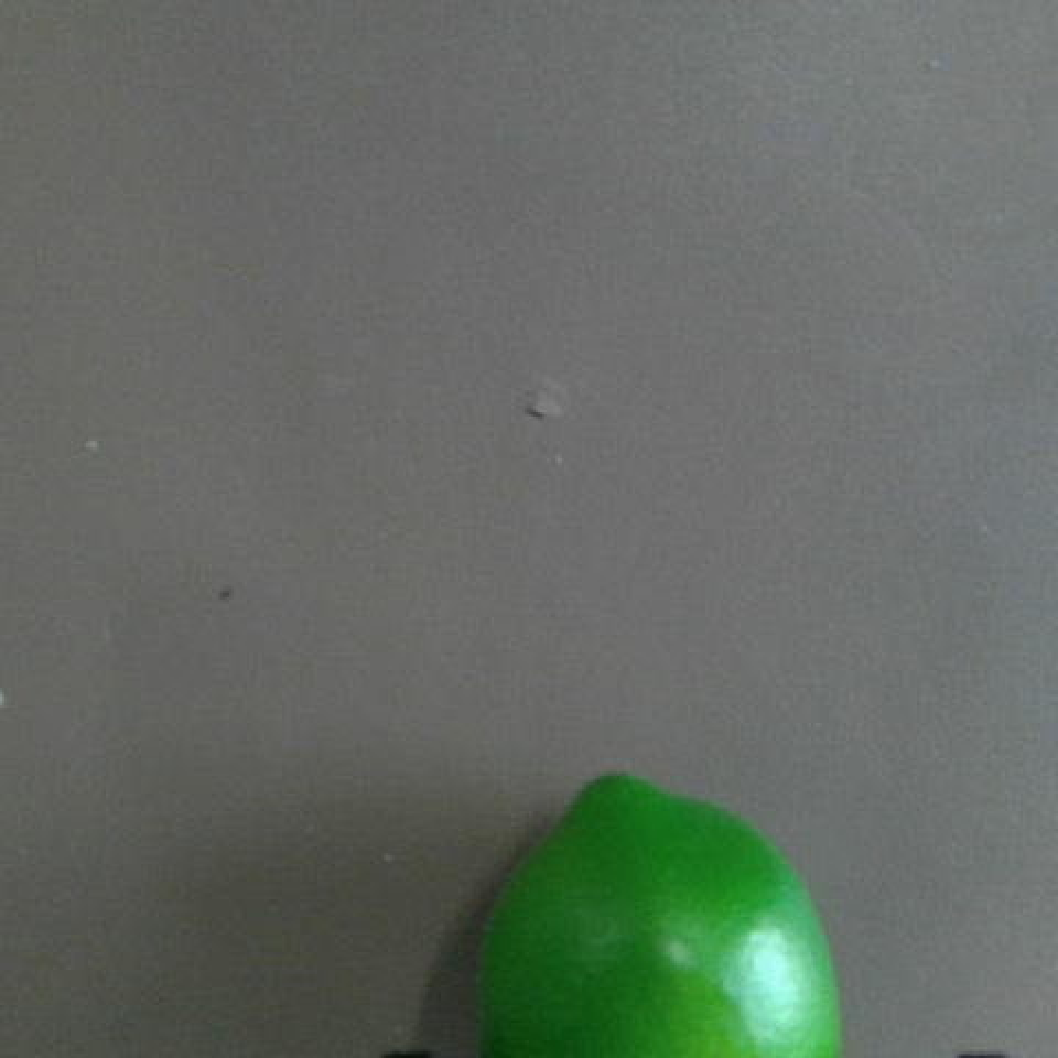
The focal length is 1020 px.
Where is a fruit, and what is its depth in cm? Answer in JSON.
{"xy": [655, 935], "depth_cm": 13.1}
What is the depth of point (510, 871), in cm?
17.5
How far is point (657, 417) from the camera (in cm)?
17.4
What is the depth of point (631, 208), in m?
0.172
